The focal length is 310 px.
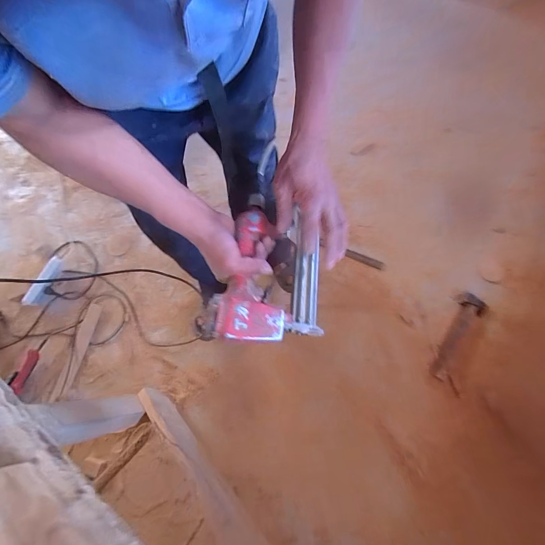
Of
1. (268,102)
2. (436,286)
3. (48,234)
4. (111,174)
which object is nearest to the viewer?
(111,174)

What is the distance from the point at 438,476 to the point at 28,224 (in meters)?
1.825

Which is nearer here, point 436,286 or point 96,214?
point 436,286

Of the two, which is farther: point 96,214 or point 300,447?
point 96,214

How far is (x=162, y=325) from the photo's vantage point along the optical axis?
1.157m

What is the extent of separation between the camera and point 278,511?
2.953 ft

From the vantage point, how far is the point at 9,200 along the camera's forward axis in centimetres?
139.2

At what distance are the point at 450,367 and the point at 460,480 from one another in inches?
12.85

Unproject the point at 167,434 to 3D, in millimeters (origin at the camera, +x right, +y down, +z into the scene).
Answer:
(-235, 362, 685)

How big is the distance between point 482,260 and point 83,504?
4.853 feet

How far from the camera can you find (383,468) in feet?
3.066

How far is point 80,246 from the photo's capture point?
1.279 metres

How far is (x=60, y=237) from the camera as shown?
4.277 ft

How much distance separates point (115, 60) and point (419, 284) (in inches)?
45.98

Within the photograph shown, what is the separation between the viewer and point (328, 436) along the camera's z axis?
96.7cm

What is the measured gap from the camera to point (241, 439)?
0.958 metres

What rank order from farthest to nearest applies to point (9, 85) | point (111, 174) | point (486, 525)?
point (486, 525)
point (111, 174)
point (9, 85)

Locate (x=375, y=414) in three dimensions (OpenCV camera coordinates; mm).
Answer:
(335, 462, 996)

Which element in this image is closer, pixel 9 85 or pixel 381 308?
pixel 9 85

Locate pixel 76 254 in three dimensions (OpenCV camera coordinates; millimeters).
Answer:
(-806, -75, 1258)

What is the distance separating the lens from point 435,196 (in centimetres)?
149.1

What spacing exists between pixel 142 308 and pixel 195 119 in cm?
84.4

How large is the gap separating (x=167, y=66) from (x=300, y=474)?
105.4cm
